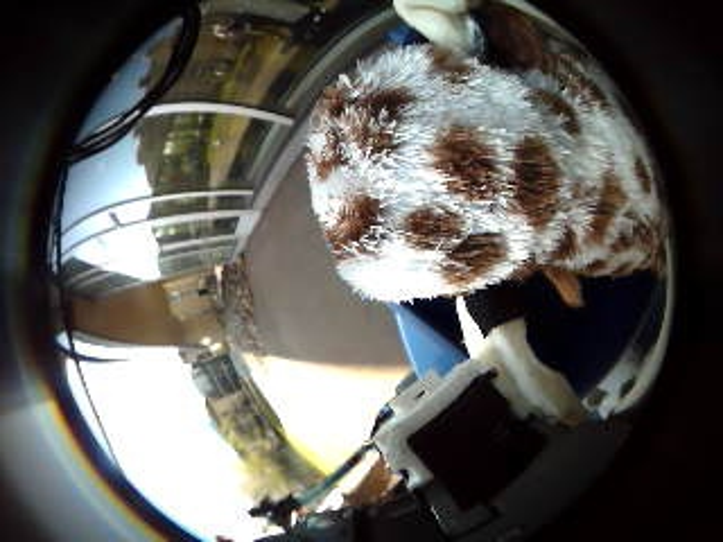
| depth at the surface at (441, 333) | 10 cm |
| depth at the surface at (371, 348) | 138 cm |
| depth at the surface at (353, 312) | 144 cm |
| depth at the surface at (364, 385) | 151 cm |
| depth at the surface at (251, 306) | 371 cm |
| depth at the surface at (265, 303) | 297 cm |
